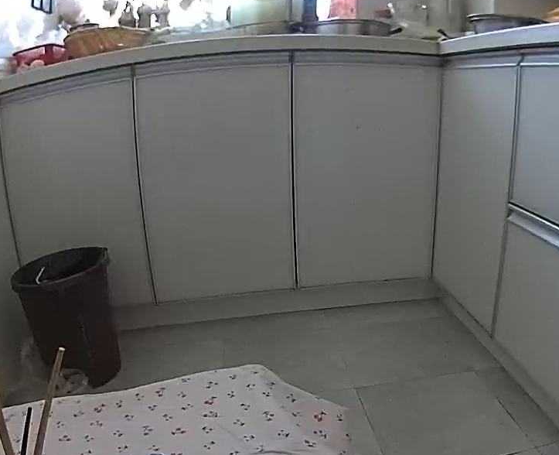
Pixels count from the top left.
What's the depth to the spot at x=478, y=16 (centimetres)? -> 109.7 centimetres
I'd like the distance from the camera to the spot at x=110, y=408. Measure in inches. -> 22.3 inches
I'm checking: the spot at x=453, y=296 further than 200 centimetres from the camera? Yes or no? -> No
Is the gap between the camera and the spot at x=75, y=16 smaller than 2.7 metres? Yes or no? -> Yes
